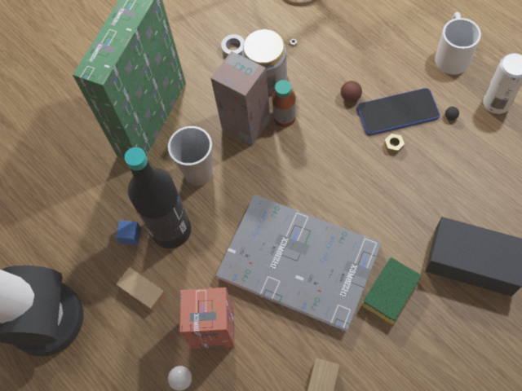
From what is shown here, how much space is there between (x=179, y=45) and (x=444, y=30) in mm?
542

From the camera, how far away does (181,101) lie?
1385mm

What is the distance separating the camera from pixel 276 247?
122.0 centimetres

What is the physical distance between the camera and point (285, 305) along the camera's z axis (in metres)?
1.20

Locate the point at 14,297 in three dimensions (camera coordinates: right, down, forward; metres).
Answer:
(-0.381, 0.158, 1.050)

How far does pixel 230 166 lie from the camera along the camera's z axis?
51.90 inches

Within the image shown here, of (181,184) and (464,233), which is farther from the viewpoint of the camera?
(181,184)

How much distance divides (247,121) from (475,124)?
0.45m

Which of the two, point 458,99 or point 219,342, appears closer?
point 219,342

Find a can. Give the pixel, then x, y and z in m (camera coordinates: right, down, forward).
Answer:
(504, 85), at (0.445, -0.202, 1.241)

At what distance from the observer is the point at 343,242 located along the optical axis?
1217mm

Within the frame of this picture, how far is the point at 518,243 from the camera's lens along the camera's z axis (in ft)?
3.81

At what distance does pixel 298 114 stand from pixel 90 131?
41.8 centimetres

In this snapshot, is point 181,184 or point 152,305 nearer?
point 152,305

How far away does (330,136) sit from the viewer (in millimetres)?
1333

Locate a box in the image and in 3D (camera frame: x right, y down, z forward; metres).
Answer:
[132,74], at (-0.219, -0.206, 1.155)

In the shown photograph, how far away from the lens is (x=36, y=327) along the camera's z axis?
107.5 cm

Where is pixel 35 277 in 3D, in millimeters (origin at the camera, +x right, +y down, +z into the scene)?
(-366, 133, 1103)

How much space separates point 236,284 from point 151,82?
39.8cm
